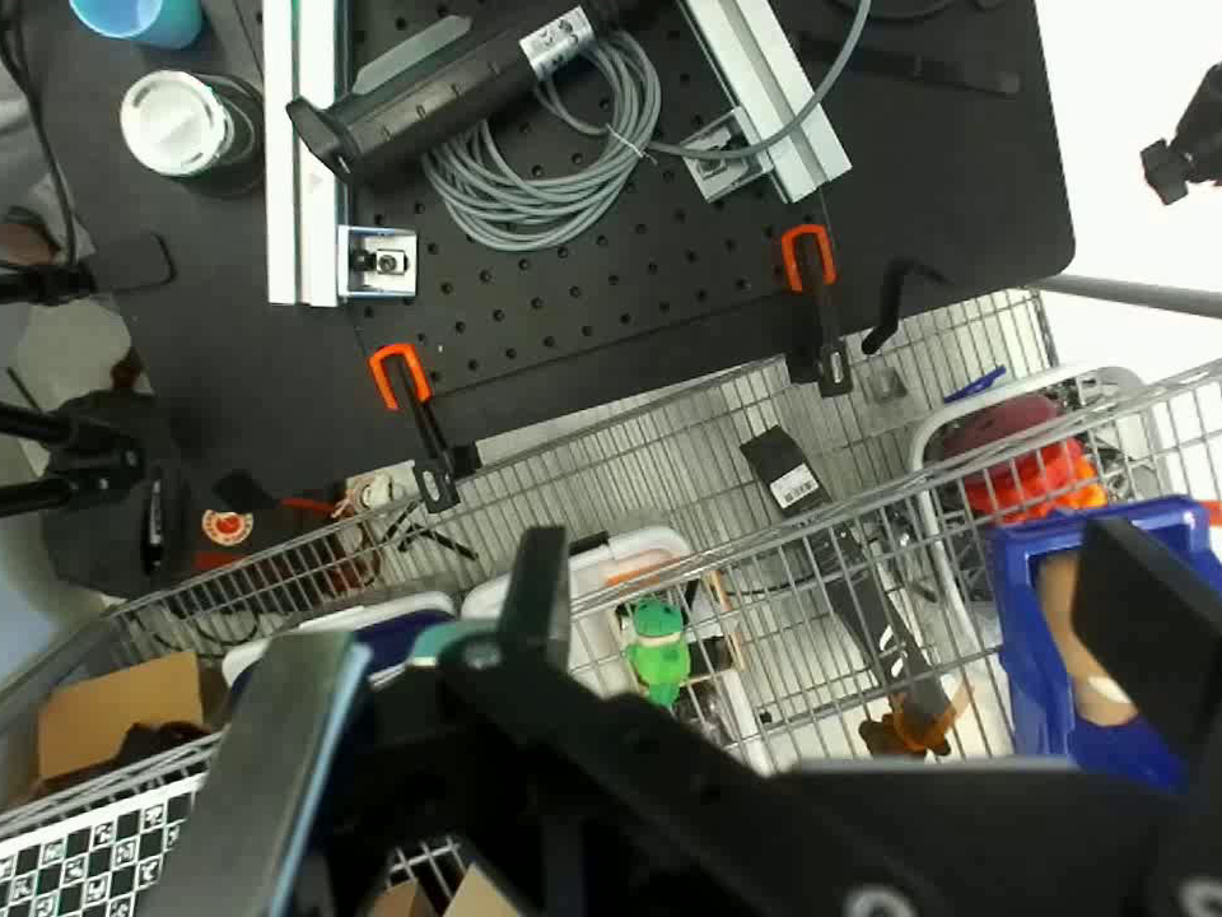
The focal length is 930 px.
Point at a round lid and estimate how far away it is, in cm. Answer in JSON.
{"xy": [176, 122], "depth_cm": 52.6}
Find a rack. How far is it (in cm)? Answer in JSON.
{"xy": [644, 456], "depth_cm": 131.1}
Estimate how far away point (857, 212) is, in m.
0.606
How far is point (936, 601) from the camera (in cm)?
126.0
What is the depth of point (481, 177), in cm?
58.0
